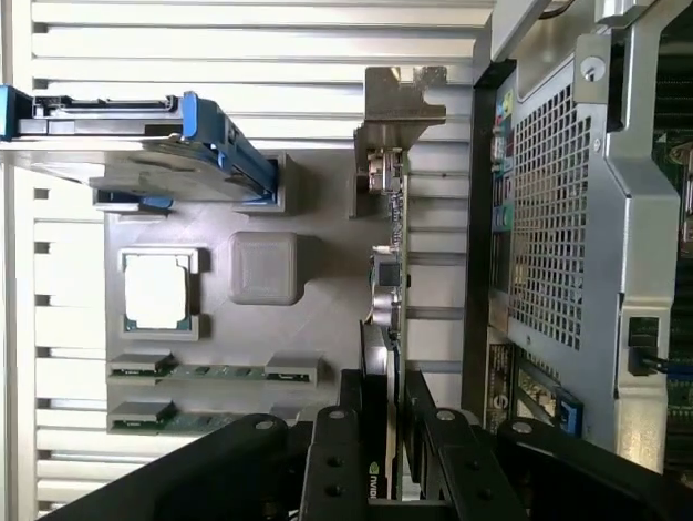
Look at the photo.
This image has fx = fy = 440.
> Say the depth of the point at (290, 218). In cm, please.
31.2 centimeters
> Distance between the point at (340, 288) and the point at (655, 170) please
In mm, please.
204 millimeters
